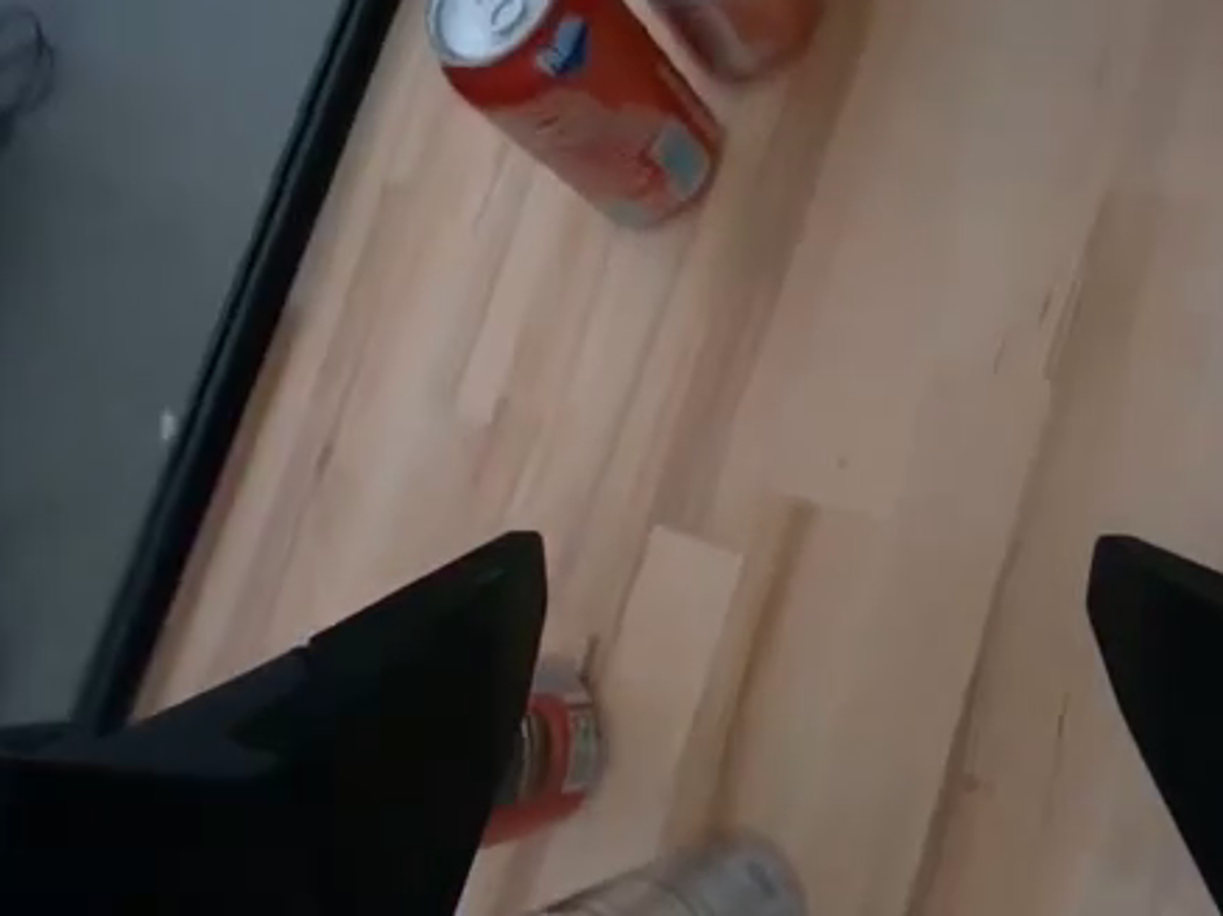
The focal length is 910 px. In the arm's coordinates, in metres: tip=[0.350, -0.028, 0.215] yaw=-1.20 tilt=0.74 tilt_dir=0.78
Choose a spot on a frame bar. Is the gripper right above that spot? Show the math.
Frame bar: at (266, 305)
Spot straight below the gripper: (1000, 668)
Offset right in the image ≈ -0.352 m
Offset up in the image ≈ 0.188 m
Image right, in the arm's axes = (cos(yaw), sin(yaw)) = (cos(-1.20), sin(-1.20)) = (0.362, -0.932)
Image up, in the arm's axes = (-sin(yaw), cos(yaw)) = (0.932, 0.362)
Move = offset right × image right + offset up × image up = -0.352 × (0.362, -0.932) + 0.188 × (0.932, 0.362) = (0.048, 0.396) m
Target = tip + move = (0.350, -0.028) + (0.048, 0.396) = (0.398, 0.368) m
Distance to move = √(0.048² + 0.396²) = 0.399 m
Lined up (within 0.02 m)? 0.399 ≥ 0.02, so no
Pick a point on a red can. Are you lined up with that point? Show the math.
Red can: at (576, 74)
Spot straight below the gripper: (1000, 668)
Offset right in the image ≈ -0.109 m
Offset up in the image ≈ 0.187 m
Image right, in the arm's axes = (cos(yaw), sin(yaw)) = (cos(-1.20), sin(-1.20)) = (0.362, -0.932)
Image up, in the arm's axes = (-sin(yaw), cos(yaw)) = (0.932, 0.362)
Move = offset right × image right + offset up × image up = -0.109 × (0.362, -0.932) + 0.187 × (0.932, 0.362) = (0.135, 0.169) m
Target = tip + move = (0.350, -0.028) + (0.135, 0.169) = (0.485, 0.141) m
Distance to move = √(0.135² + 0.169²) = 0.216 m
Lined up (within 0.02 m)? 0.216 ≥ 0.02, so no
